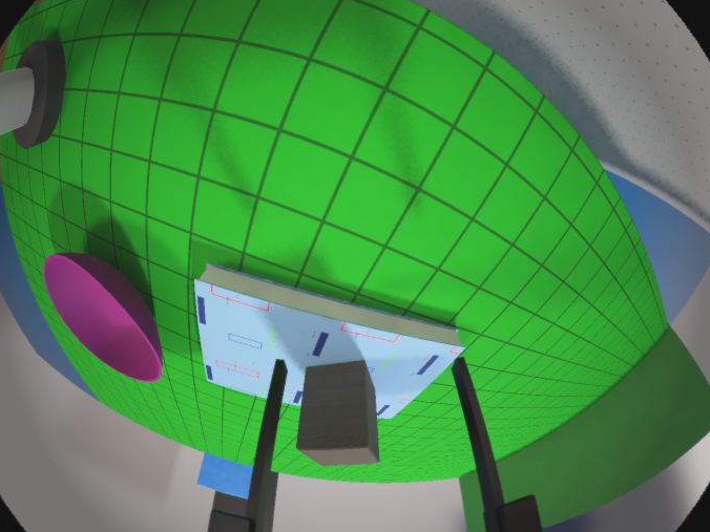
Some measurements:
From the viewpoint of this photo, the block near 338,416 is 0.139 metres away.
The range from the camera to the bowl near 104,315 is 0.171 metres.
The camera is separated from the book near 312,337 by 0.159 metres.
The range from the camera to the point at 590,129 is 0.425 metres.
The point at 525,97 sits 0.095 metres from the camera.
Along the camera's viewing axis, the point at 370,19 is 0.079 metres out.
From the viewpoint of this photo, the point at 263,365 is 0.178 metres away.
